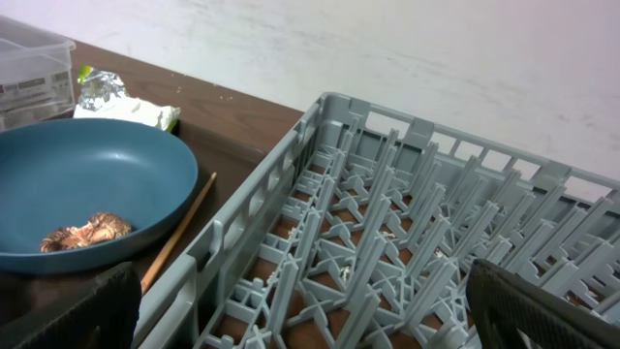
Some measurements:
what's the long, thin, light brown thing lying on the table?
a wooden stick, maybe a chopstick
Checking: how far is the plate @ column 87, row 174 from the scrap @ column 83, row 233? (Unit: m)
0.11 metres
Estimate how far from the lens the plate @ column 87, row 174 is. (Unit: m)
0.34 metres
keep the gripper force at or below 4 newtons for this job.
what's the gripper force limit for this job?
the limit is 4 newtons.
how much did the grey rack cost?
i can't tell its price from the photo.
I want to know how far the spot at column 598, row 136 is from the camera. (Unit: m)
0.52 metres
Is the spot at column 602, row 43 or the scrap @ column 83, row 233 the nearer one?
the scrap @ column 83, row 233
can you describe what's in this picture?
a grey plastic dish rack with rows of upright prongs sits on a dark brown surface, next to a blue round dish holding a brownish crumpled item, with a thin wooden stick, a foil wrapper and a clear plastic tub nearby.
